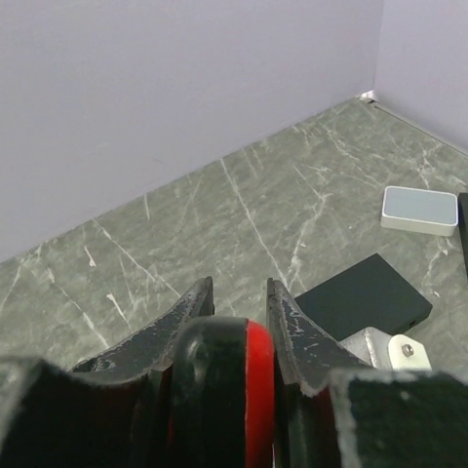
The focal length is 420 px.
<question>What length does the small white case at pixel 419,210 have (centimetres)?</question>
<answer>~10.4 cm.</answer>
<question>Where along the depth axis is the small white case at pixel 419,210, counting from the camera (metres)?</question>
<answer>~0.604 m.</answer>
